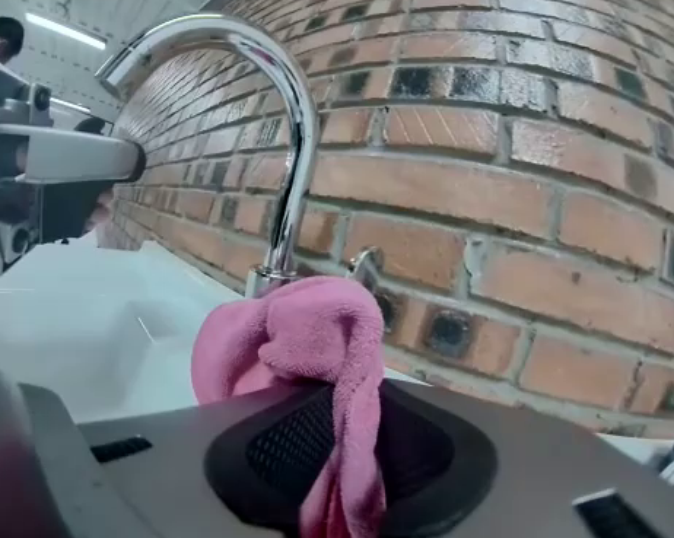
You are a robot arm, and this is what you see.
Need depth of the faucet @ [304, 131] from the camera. 14.4 cm
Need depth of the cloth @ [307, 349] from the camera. 8.6 cm
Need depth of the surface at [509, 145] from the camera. 14.5 cm
